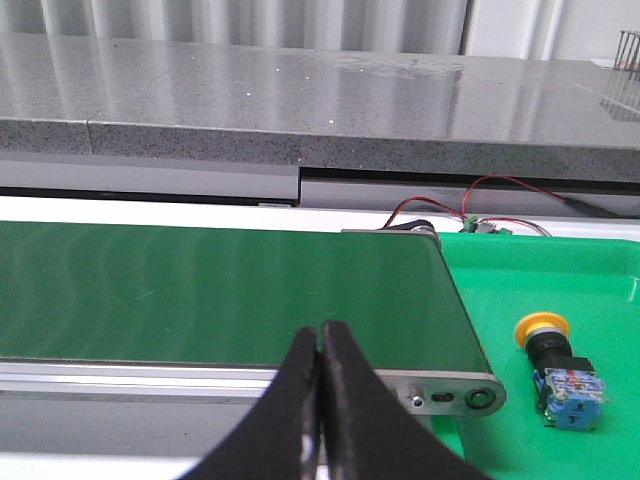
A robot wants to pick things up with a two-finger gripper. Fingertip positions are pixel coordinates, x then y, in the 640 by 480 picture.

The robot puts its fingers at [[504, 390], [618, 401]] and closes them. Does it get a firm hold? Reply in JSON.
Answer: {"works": true}

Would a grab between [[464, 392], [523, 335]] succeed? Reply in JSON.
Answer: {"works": false, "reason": "blocked"}

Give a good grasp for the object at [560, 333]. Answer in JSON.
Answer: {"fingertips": [[507, 336], [605, 430]]}

